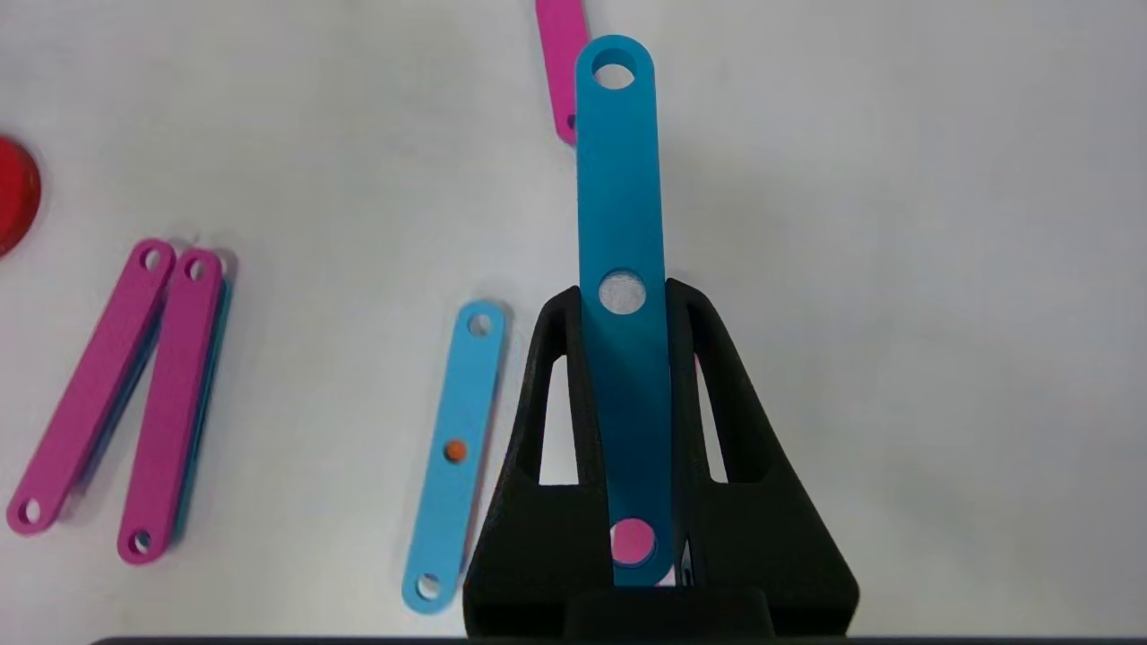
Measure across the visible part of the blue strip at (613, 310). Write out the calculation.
Actual size ≈ 1.8 cm
Edge pixels: (583, 312), (665, 308)
Apparent size = sqrt((665 - 583)^2 + (312 - 308)^2) = 82 px
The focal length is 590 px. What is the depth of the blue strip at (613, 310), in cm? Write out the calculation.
Distance from the camera = focal length * actual size / apparent size = 590 * 1.8 / 82 = 13.0 cm
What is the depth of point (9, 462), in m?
0.25
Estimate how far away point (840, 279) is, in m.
0.23
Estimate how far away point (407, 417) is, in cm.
24.0
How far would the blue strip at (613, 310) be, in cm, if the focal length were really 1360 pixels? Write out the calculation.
Distance from the camera = focal length * actual size / apparent size = 1360 * 1.8 / 82 = 29.9 cm
